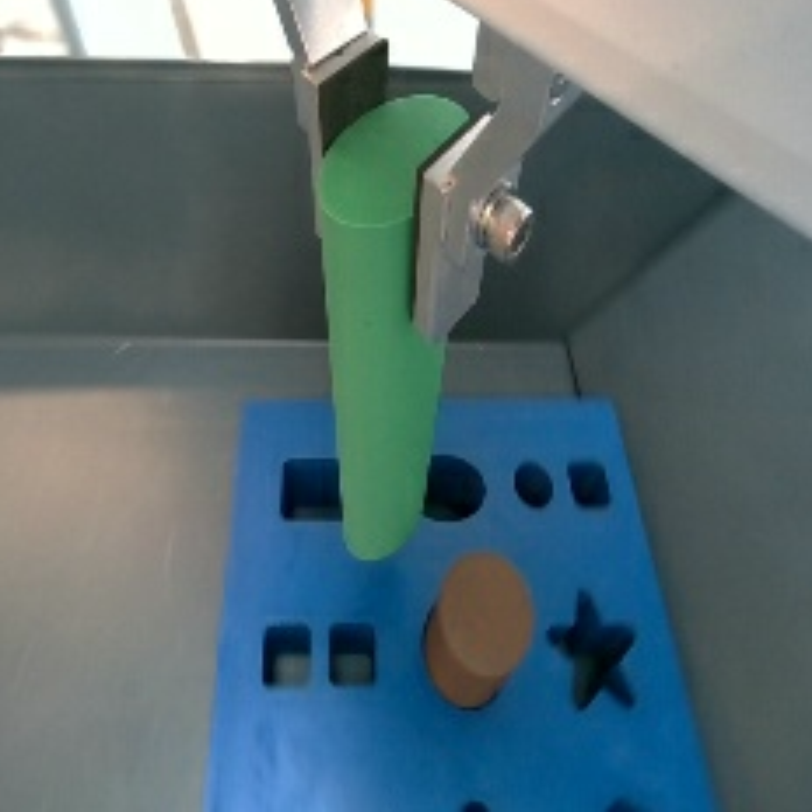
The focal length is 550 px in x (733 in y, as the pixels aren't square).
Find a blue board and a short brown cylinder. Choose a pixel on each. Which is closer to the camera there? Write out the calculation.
Blue board: pixel (327, 701), depth ≈ 25.9 cm
Short brown cylinder: pixel (477, 631), depth ≈ 22.7 cm
Comparison: 22.7 < 25.9
Closer: short brown cylinder
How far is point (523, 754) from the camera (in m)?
0.253
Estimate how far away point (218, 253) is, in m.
0.373
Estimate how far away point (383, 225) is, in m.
0.121
